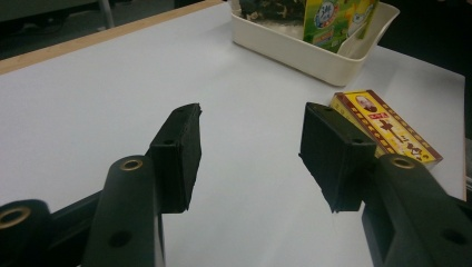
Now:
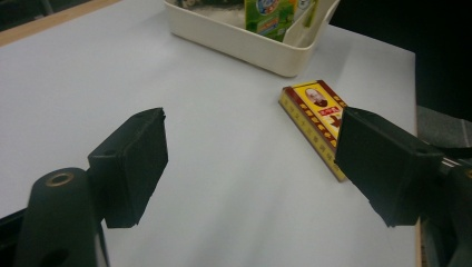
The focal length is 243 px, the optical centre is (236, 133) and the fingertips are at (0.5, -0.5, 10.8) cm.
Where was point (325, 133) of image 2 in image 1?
[375, 133]
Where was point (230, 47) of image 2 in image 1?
[286, 56]
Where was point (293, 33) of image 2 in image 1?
[347, 46]
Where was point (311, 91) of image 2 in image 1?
[361, 98]
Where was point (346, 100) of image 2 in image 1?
[394, 109]
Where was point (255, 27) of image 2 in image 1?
[311, 39]
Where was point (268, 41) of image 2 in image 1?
[323, 52]
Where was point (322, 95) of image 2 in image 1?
[371, 102]
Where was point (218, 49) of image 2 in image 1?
[274, 57]
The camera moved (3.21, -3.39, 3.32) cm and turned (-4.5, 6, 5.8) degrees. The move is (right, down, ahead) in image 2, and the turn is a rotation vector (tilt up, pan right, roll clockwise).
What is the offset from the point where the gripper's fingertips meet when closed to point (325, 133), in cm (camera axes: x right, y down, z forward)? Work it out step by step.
In image 1: (375, 133)
Lens distortion: small
Corrected for the turn = (375, 133) rotated by (4.5, -6, -5.8) degrees = (342, 102)
Disparity in y = 102 − 133 = -31 px
Pixels from centre = 102 − 133 = -31 px
Depth = (focal length × move down − pixels from centre × move ahead) / disparity = (243 × (-3.39) − (-31) × 3.32) / (-31) = (-823.77 − (-102.92)) / (-31) = -720.85 / (-31) = 23.3 cm
Right of the camera = (x − centre x) × depth / focal length = (325 − 236) × 23.3 / 243 = 8.5 cm
Down from the camera = (y − centre y) × depth / focal length = (133 − 133) × 23.3 / 243 = 0.0 cm
Offset = (right, down, depth) − fingertips = (8.5, 0.0, 23.3) − (0.5, -0.5, 10.8) = (8.0, 0.5, 12.5) cm
Would closing now pinch that exact spot? no
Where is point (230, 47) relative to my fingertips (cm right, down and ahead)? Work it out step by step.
In image 1: (286, 56)
Lens distortion: small
Corrected for the turn = (286, 56) rotated by (4.5, -6, -5.8) degrees = (252, 32)
Disparity in x = 252 − 230 = 22 px
Pixels from centre = 252 − 236 = 16 px
Depth = (focal length × move right − pixels from centre × move ahead) / disparity = (243 × 3.21 − 16 × 3.32) / 22 = (780.03 − 53.12) / 22 = 726.91 / 22 = 33.0 cm
Right of the camera ≈ -0.7 cm
Down from the camera ≈ -11.8 cm
Offset = (right, down, depth) − fingertips = (-0.7, -11.8, 33.0) − (0.5, -0.5, 10.8) = (-1.2, -11.3, 22.2) cm
Would closing now pinch that exact spot? no
